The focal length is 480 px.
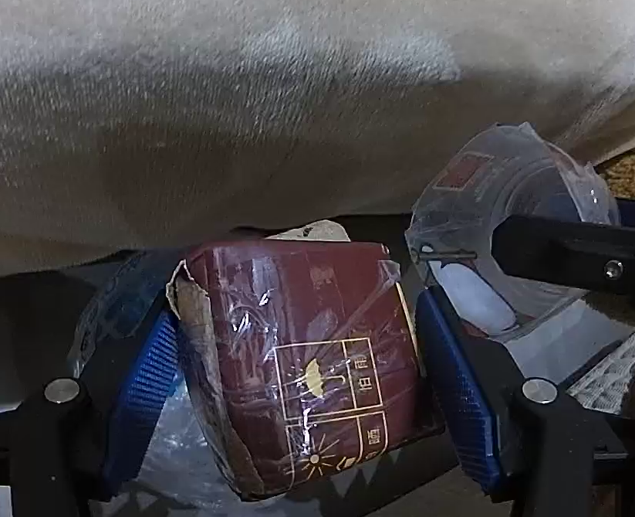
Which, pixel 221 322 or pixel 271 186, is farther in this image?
pixel 271 186

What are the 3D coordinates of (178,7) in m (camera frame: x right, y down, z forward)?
(-0.034, -0.060, 0.101)

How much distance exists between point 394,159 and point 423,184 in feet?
0.168

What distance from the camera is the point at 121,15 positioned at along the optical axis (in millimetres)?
95

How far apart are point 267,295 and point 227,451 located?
1.36 inches

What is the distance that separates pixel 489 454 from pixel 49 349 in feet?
1.660

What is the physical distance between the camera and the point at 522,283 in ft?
0.462

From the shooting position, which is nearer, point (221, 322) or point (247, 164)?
point (221, 322)

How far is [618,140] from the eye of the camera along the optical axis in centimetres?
28.6

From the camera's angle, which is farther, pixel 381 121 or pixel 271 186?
pixel 271 186

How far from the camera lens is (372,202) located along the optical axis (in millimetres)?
248

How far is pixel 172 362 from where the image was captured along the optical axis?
107 millimetres

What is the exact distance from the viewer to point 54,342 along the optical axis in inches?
18.20

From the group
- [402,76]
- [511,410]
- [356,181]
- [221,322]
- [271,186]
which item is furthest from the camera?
[356,181]

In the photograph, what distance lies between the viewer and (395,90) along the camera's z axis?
0.148 metres

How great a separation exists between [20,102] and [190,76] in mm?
45

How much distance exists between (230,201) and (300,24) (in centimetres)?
8.4

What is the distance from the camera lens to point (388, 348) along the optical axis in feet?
0.345

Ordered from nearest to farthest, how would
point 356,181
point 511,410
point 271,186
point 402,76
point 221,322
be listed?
point 511,410, point 221,322, point 402,76, point 271,186, point 356,181

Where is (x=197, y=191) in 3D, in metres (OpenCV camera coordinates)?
(-0.043, -0.024, 0.168)

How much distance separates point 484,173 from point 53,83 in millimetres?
128

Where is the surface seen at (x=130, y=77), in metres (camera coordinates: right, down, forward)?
(-0.047, -0.044, 0.105)

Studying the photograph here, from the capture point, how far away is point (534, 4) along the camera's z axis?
0.157m
